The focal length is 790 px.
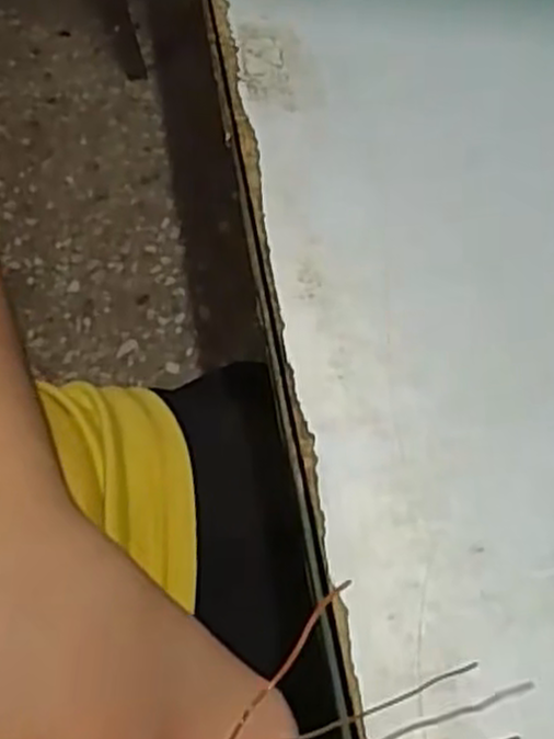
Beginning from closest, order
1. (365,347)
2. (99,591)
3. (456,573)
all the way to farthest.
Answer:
1. (99,591)
2. (456,573)
3. (365,347)

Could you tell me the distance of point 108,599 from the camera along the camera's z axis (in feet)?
0.615

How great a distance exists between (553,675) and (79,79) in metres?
1.173

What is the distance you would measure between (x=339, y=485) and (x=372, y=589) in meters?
0.028

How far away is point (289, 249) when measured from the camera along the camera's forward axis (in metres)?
0.258

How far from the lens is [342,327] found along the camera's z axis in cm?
24.6

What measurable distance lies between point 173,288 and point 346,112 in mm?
797

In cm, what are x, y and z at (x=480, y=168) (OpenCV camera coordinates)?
(7.2, -7.2, 27.0)

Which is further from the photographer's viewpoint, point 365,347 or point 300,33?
point 300,33

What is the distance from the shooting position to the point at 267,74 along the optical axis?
0.288m

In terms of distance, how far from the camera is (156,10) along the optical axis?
4.159ft

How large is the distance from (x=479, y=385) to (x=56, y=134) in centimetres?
106.3

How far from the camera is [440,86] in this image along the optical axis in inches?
11.30

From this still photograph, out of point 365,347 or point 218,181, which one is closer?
point 365,347

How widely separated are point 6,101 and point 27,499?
1.188 meters

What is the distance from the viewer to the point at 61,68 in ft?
3.980

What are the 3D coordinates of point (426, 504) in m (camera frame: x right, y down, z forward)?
(0.042, 0.037, 0.225)

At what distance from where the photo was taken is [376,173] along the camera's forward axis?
27.0 centimetres

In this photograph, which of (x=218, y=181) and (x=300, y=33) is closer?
(x=300, y=33)

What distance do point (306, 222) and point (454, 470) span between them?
0.094 m

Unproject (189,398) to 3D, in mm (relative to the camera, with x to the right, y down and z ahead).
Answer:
(-47, 14, 469)

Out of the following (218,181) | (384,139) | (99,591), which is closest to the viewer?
(99,591)

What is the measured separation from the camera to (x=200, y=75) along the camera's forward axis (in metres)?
1.156
